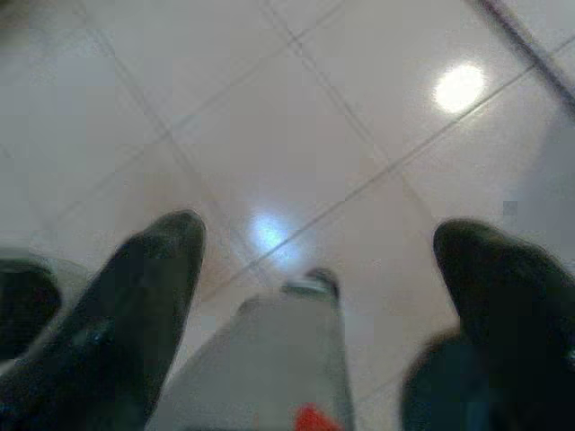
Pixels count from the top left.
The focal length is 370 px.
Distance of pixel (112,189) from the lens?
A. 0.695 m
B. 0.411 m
A
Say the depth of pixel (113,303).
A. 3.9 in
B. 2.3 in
B
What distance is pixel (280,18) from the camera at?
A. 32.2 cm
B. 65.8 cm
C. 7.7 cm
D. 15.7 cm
B
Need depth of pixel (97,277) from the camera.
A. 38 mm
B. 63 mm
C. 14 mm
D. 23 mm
B
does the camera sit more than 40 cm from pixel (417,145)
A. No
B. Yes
B
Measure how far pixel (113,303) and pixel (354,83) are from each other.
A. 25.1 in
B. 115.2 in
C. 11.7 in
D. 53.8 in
A
